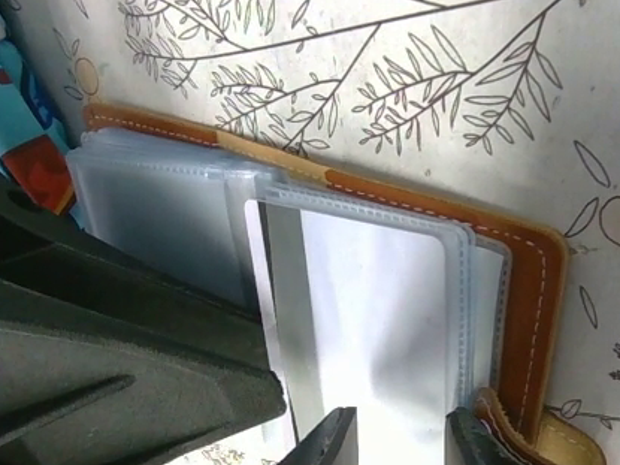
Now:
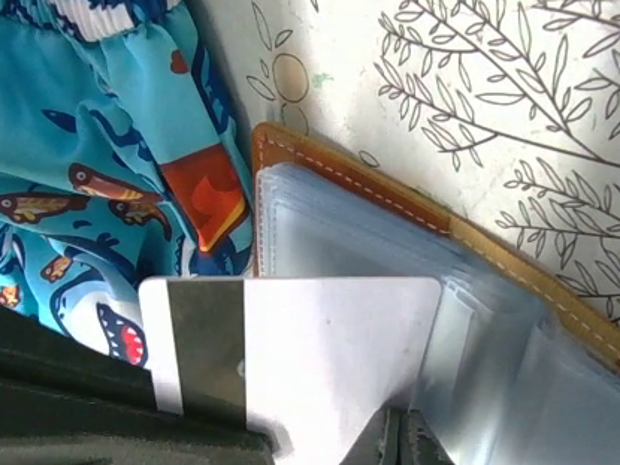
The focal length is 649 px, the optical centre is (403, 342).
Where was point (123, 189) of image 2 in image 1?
out of view
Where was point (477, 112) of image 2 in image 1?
[182, 49]
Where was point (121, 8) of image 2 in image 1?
out of view
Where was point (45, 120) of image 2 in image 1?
out of view
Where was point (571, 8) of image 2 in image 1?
out of view
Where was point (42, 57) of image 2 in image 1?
out of view
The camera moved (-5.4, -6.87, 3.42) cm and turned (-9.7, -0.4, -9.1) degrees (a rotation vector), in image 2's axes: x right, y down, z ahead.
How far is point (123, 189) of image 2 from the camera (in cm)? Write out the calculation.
In image 1: out of view, so can't triangulate
Depth by eye ~ 17.2 cm
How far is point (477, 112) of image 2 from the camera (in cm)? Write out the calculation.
In image 1: (182, 49)
Lens distortion: small
Without the rotation = (182, 49) rotated by (9.7, 0.4, 9.1) degrees = (228, -130)
Shift in x = 228 - 477 = -249 px
Pixels from centre = 228 - 403 = -175 px
Depth = (focal length * move right - pixels from centre * move ahead) / shift = (649 * (-5.4) - (-175) * 3.42) / (-249) = (-3504.6 - (-598.5)) / (-249) = -2906.1 / (-249) = 11.7 cm
